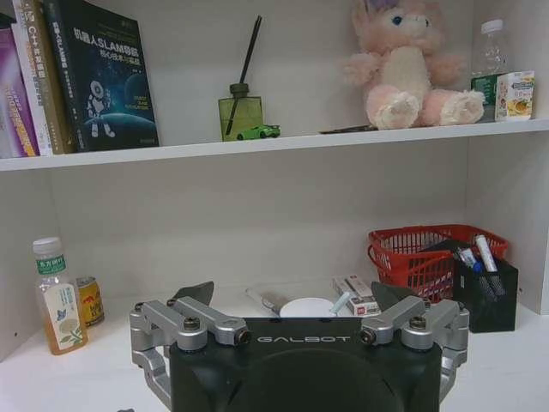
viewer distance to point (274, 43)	0.709 meters
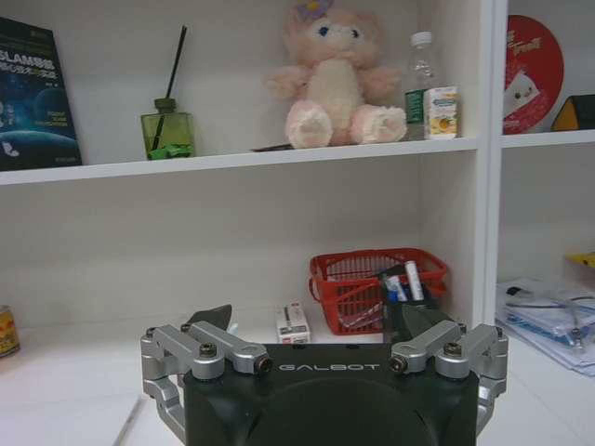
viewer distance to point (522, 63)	0.679 meters
